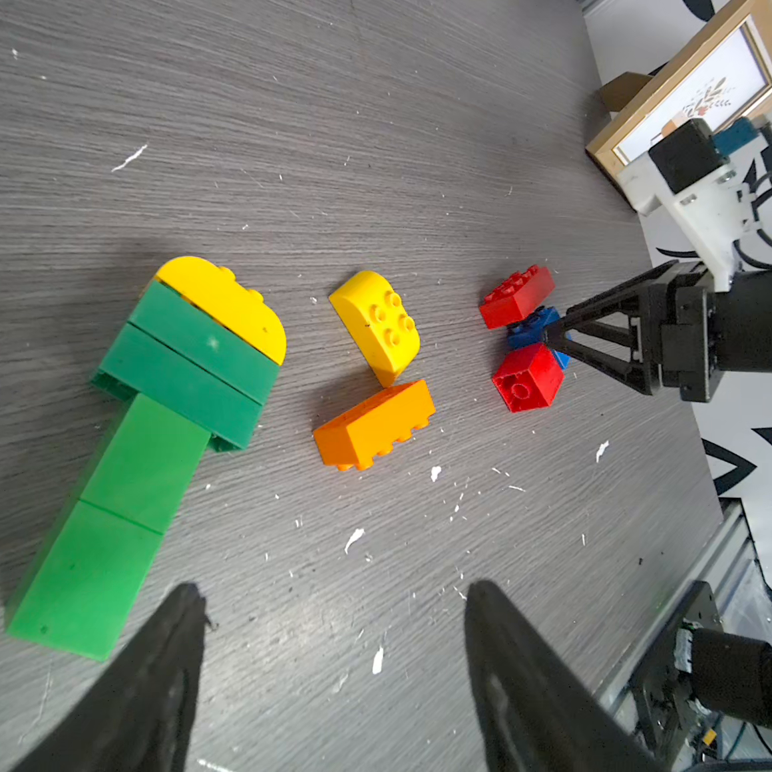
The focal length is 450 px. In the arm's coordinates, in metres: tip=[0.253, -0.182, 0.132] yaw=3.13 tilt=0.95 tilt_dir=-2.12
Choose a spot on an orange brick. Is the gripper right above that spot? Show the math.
Orange brick: at (357, 437)
Where the gripper would land: (164, 561)
Gap right in the image ≈ 0.077 m
Gap up in the image ≈ 0.050 m
Image right, in the arm's axes = (cos(yaw), sin(yaw)) = (cos(3.13), sin(3.13)) = (-1.000, 0.012)
Image up, in the arm's axes = (-sin(yaw), cos(yaw)) = (-0.012, -1.000)
Move = gap right × image right + gap up × image up = 0.077 × (-1.000, 0.012) + 0.050 × (-0.012, -1.000) = (-0.078, -0.049) m
Goal = tip + move = (0.253, -0.182) + (-0.078, -0.049) = (0.175, -0.231) m
Distance to move = √((-0.078)² + (-0.049)²) = 0.092 m
Lined up (within 0.02 m)? 0.092 ≥ 0.02, so no
